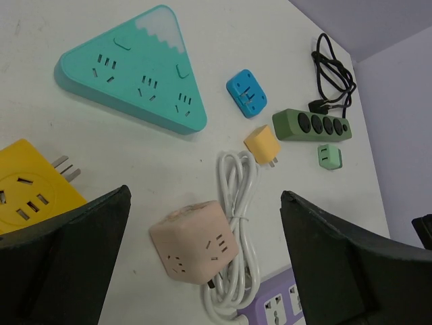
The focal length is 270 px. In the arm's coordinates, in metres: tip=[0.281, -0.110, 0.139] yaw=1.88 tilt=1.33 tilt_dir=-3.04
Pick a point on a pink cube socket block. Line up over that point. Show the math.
Pink cube socket block: pixel (196, 241)
Spot straight below the gripper: (118, 221)
Gap right in the image ≈ 0.049 m
Gap up in the image ≈ -0.017 m
Image right, in the arm's axes = (cos(yaw), sin(yaw)) = (cos(1.88), sin(1.88)) = (-0.304, 0.953)
Image up, in the arm's axes = (-sin(yaw), cos(yaw)) = (-0.953, -0.304)
Move = gap right · image right + gap up · image up = 0.049 · (-0.304, 0.953) + (-0.017) · (-0.953, -0.304) = (0.001, 0.052) m
New position = tip + move = (0.281, -0.110) + (0.001, 0.052) = (0.282, -0.058) m
Distance to move = √(0.001² + 0.052²) = 0.052 m
Lined up before moving (within 0.02 m)? 0.052 ≥ 0.02, so no
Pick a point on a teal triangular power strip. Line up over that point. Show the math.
Teal triangular power strip: pixel (134, 75)
Spot straight below the gripper: (118, 221)
Gap right in the image ≈ -0.019 m (as if seen from straight overhead; perspective puts the point's pixel right of the landing spot)
Gap up in the image ≈ 0.129 m
Image right, in the arm's axes = (cos(yaw), sin(yaw)) = (cos(1.88), sin(1.88)) = (-0.304, 0.953)
Image up, in the arm's axes = (-sin(yaw), cos(yaw)) = (-0.953, -0.304)
Move = gap right · image right + gap up · image up = -0.019 · (-0.304, 0.953) + 0.129 · (-0.953, -0.304) = (-0.117, -0.057) m
New position = tip + move = (0.281, -0.110) + (-0.117, -0.057) = (0.164, -0.167) m
Distance to move = √((-0.117)² + (-0.057)²) = 0.130 m
Lined up before moving (within 0.02 m)? 0.130 ≥ 0.02, so no
